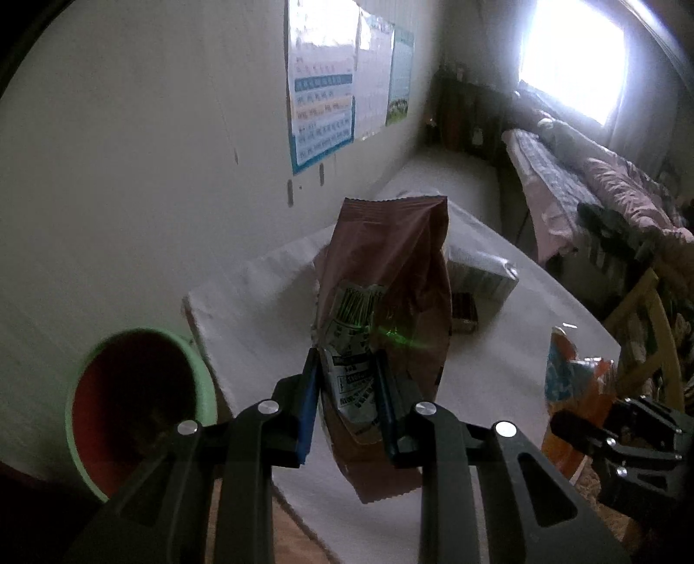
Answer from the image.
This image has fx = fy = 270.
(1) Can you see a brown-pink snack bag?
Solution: yep
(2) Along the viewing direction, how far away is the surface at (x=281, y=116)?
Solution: roughly 53.9 centimeters
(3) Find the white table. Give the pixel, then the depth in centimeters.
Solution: (x=260, y=313), 32.3 centimeters
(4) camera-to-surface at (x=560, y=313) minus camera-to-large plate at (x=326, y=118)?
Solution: No large plate in view, so I can't say.
